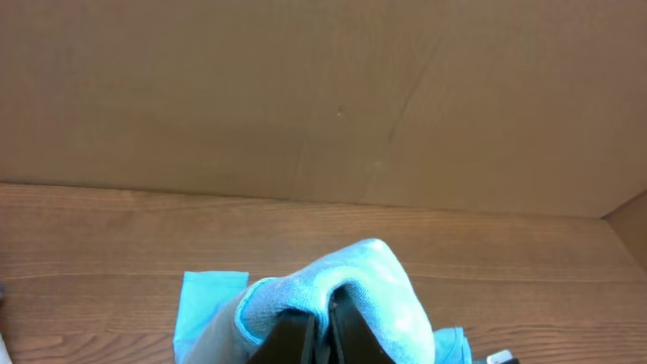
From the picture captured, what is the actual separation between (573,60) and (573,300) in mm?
488

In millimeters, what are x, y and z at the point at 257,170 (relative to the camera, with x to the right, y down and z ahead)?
(-121, -23, 590)

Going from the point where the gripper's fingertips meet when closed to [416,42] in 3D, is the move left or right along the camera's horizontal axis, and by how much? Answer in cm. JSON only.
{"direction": "right", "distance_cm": 11.8}

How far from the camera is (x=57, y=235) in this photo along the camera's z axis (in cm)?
52.6

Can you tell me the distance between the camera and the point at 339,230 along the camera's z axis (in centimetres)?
65.2

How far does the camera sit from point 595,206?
79.1cm

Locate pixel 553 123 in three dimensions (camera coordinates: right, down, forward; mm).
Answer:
(392, -101, 557)

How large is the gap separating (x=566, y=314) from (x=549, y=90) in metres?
0.444

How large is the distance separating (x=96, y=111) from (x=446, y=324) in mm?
651

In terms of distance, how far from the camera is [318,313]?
0.074m

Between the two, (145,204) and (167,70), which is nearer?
(167,70)

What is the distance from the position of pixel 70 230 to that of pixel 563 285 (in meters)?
0.942

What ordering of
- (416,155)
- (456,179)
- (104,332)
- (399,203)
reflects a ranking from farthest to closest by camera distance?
(399,203) → (456,179) → (416,155) → (104,332)

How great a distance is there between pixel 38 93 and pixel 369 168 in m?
0.505

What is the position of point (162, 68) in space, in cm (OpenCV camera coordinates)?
(-20.8, -14.7, 41.8)

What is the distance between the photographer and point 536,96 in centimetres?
50.6

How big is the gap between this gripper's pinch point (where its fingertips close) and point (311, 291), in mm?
16

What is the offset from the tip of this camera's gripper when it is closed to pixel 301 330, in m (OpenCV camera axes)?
(-0.004, -0.004, -0.029)

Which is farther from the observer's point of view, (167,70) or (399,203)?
(399,203)

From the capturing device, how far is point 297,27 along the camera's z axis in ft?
1.282

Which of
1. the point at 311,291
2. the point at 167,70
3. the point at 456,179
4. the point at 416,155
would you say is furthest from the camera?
the point at 456,179

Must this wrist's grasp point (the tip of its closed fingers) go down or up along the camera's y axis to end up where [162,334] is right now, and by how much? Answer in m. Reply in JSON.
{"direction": "down", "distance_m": 0.184}

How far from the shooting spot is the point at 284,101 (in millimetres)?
475

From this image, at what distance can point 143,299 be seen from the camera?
0.492 metres

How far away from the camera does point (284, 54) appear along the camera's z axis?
1.365 feet

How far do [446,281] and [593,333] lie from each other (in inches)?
11.85

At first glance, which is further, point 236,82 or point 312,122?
point 312,122
